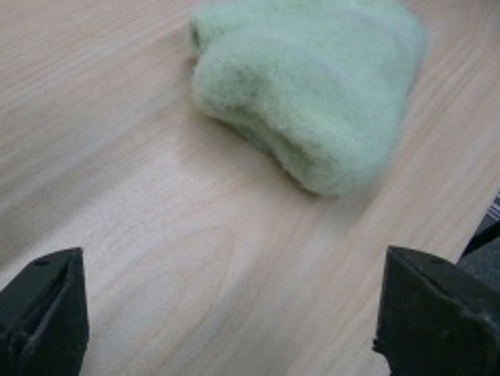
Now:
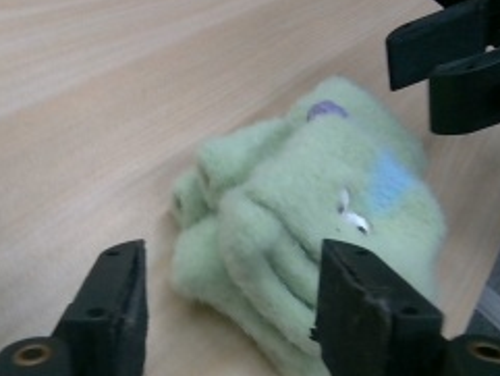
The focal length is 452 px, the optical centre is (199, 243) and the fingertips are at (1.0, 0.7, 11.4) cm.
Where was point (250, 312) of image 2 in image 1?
[266, 134]
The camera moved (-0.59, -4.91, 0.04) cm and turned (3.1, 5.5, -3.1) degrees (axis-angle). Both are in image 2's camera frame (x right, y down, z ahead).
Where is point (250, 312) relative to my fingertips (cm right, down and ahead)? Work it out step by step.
In image 1: (266, 134)
Lens distortion: small
Without the rotation = (266, 134) rotated by (-3.1, -5.5, 3.1) degrees = (227, 163)
Shift in y = 163 - 312 = -149 px
Pixels from centre = 163 - 243 = -80 px
Depth = (focal length * move down - pixels from centre * move ahead) / shift = (452 * (-4.91) - (-80) * 0.04) / (-149) = (-2219.32 - (-3.2)) / (-149) = -2216.12 / (-149) = 14.9 cm
Right of the camera = (x - centre x) * depth / focal length = (250 - 199) * 14.9 / 452 = 1.7 cm
Down from the camera = (y - centre y) * depth / focal length = (312 - 243) * 14.9 / 452 = 2.3 cm
Offset = (right, down, depth) - fingertips = (1.7, 2.3, 14.9) - (1.0, 0.7, 11.4) = (0.7, 1.6, 3.5) cm
Would the fingertips close on that exact spot? no
